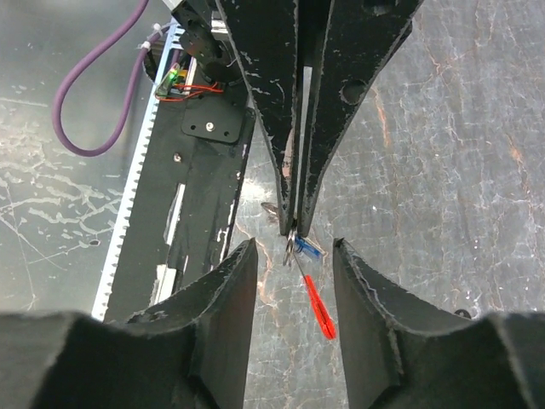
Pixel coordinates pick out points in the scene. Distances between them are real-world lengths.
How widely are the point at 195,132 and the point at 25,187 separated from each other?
7.91 inches

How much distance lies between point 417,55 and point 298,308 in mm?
356

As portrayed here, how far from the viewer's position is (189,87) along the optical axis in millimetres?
445

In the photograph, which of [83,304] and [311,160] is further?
[83,304]

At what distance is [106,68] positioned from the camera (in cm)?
46.5

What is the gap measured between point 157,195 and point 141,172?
34 mm

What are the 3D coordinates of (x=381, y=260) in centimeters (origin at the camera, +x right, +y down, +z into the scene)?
(12.8, 6.6, 42.4)

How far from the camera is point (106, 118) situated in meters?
0.45

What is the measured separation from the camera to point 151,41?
0.47m

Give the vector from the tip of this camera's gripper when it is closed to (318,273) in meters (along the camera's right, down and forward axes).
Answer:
(0.045, 0.062, 0.273)

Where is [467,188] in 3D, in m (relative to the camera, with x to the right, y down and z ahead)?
(0.241, -0.019, 0.438)

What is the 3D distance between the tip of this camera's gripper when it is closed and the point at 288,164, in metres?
0.03

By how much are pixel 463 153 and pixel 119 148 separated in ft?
1.38

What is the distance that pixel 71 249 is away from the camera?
16.76 inches

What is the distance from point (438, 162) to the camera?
1.457ft

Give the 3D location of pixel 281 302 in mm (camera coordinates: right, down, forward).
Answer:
(11, 111, 417)

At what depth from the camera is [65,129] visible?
45.1 cm

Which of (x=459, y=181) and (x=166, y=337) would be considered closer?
(x=166, y=337)

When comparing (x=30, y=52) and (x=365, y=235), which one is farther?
(x=30, y=52)

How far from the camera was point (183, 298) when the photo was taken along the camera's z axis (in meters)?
0.09

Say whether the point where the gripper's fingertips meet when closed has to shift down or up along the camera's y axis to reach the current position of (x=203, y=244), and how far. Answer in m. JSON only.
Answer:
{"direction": "down", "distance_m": 0.028}

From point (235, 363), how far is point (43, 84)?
19.17 inches

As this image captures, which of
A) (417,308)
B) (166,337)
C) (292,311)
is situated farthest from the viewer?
(292,311)

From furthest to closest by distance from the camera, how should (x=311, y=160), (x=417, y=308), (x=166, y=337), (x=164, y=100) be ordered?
(x=164, y=100), (x=311, y=160), (x=417, y=308), (x=166, y=337)

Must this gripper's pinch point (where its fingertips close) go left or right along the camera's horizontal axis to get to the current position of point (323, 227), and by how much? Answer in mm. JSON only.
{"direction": "right", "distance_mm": 51}

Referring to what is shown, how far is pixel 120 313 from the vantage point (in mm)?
413

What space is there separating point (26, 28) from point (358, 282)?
21.65 inches
